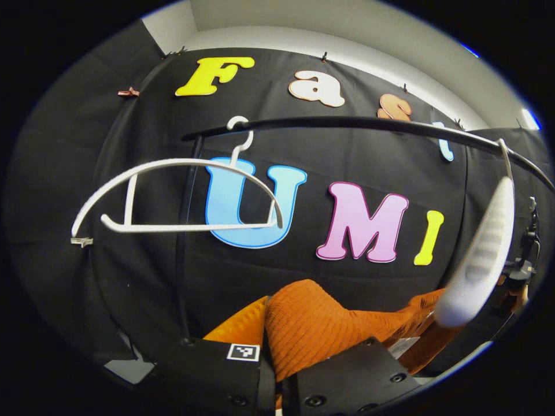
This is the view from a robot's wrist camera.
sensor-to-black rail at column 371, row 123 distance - 6.6in
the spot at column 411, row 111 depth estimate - 24.8in
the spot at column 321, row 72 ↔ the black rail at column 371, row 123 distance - 28.7in
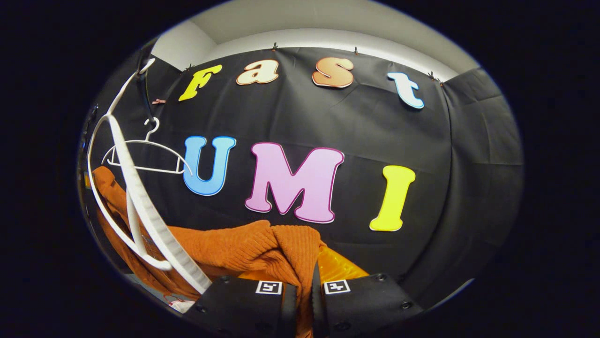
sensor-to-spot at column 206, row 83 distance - 23.6in
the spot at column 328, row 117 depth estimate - 20.7in
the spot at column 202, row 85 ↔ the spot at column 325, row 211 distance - 39.7in
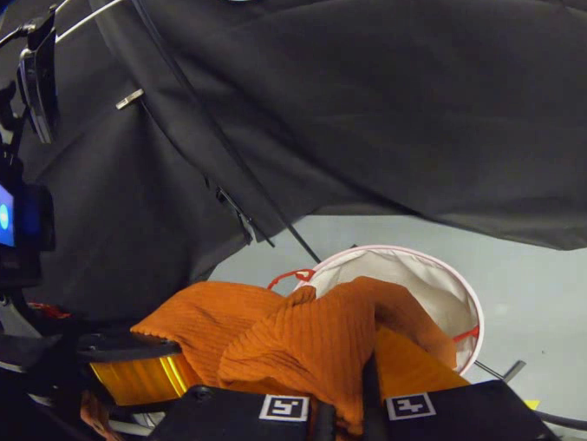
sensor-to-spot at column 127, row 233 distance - 40.7in
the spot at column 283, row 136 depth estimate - 35.5in
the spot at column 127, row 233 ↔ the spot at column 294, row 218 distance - 30.5in
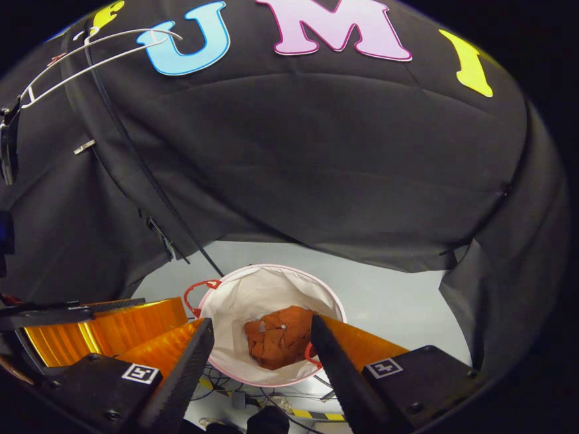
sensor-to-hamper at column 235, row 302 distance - 23.5in
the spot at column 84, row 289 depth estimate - 28.0in
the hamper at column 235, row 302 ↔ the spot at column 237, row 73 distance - 30.4in
